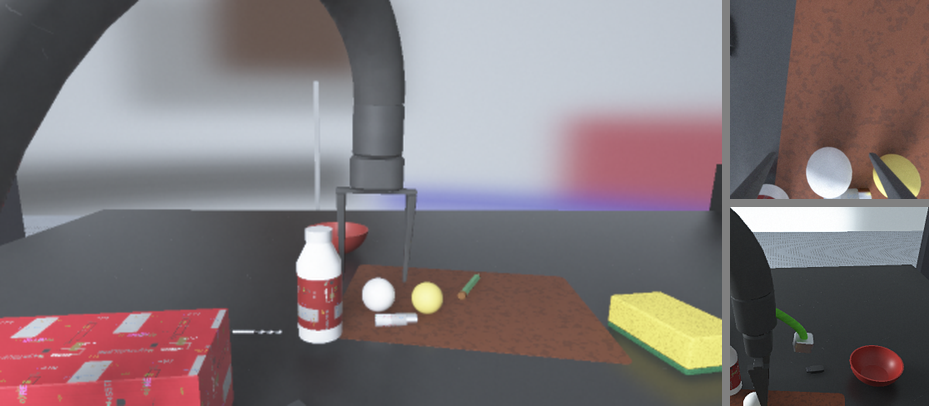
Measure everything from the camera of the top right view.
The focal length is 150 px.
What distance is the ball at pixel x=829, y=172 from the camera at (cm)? 11.8
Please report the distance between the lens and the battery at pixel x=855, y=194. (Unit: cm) 15.6
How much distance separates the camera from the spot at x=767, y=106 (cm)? 14.7
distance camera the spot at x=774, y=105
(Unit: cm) 14.7
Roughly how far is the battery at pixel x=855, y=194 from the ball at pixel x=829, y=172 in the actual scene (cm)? 6.1
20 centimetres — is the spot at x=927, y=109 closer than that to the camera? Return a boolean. true
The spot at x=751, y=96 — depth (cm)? 14.5
